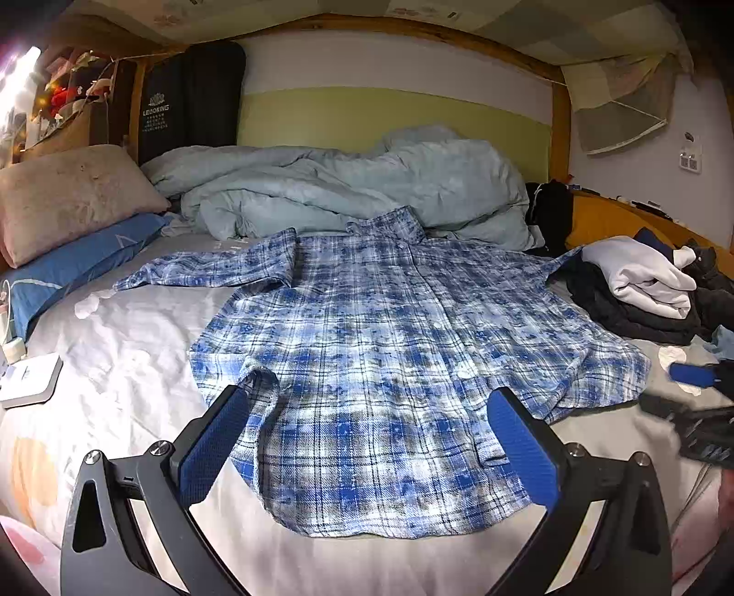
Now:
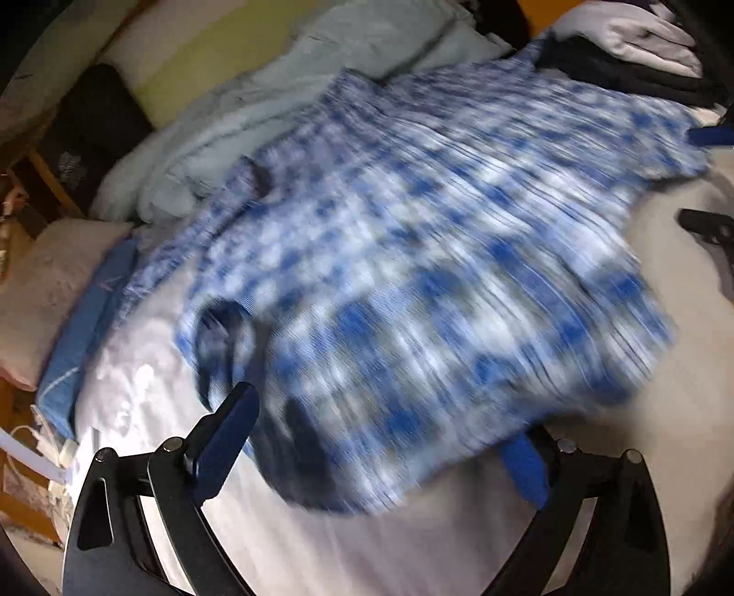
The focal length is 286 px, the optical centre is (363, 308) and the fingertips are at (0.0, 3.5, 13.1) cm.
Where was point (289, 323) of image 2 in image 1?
[301, 408]
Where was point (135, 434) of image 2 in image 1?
[112, 399]
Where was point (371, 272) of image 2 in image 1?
[365, 404]
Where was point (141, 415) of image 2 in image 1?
[127, 388]
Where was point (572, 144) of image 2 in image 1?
[532, 367]
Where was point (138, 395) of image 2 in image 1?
[124, 367]
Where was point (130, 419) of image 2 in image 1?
[108, 381]
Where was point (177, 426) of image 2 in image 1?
[167, 425]
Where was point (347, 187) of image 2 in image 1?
[365, 325]
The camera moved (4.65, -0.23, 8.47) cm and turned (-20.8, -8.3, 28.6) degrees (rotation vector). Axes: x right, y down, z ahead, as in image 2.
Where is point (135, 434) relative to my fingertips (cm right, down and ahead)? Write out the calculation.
Match in image 1: (112, 399)
Lens distortion: too large to triangulate
Estimated depth ≈ 18.4 cm
Right of the camera ≈ -21.6 cm
Down from the camera ≈ 11.9 cm
From the fingertips = (right, down, depth) − fingertips = (-21.6, 11.9, 18.4) − (0.0, 3.5, 13.1) = (-21.6, 8.4, 5.3) cm
Would the fingertips close on that exact spot? no
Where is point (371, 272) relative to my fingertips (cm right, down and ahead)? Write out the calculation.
Match in image 1: (365, 404)
Lens distortion: small
With the camera's turn undone = (365, 404) rotated by (20.8, 8.3, -28.6) degrees = (424, 279)
Parallax in x = 424 − 371 = 53 px
Pixels from centre = 424 − 363 = 61 px
Depth = (focal length × move right − pixels from centre × move ahead) ÷ parallax = (286 × 4.65 − 61 × 8.47) ÷ 53 = (1329.9 − 516.67) ÷ 53 = 813.23 ÷ 53 = 15.3 cm
Right of the camera = (x − centre x) × depth ÷ focal length = (371 − 363) × 15.3 ÷ 286 = 0.4 cm
Down from the camera = (y − centre y) × depth ÷ focal length = (272 − 308) × 15.3 ÷ 286 = -1.9 cm
From the fingertips = (right, down, depth) − fingertips = (0.4, -1.9, 15.3) − (0.0, 3.5, 13.1) = (0.4, -5.4, 2.2) cm
Would the fingertips close on that exact spot? no
